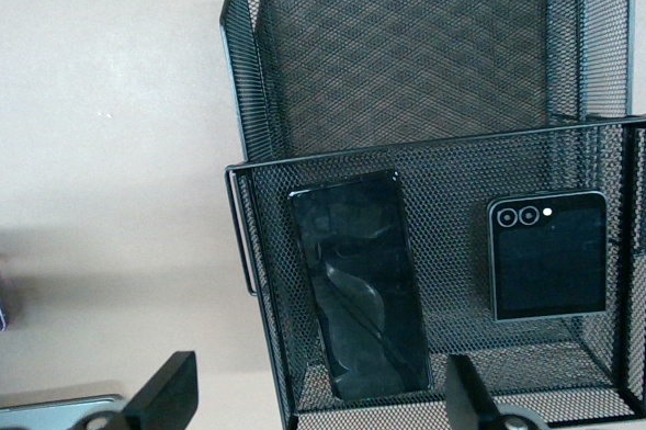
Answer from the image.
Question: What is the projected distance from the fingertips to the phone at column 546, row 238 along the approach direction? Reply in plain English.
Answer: Along the tool axis, the phone at column 546, row 238 sits beyond the tool tip by 10.2 cm.

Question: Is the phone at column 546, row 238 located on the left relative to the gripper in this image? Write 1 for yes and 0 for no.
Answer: 0

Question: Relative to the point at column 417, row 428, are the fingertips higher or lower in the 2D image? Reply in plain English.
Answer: The fingertips are higher in the 2D image.

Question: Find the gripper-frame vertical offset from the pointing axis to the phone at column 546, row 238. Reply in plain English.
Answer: The up/down offset of the phone at column 546, row 238 from the tool axis, in the end effector's frame, is 3.0 cm up.

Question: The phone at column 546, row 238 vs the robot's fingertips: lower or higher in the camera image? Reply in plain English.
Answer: In the camera image, the phone at column 546, row 238 appears higher than the robot's fingertips.

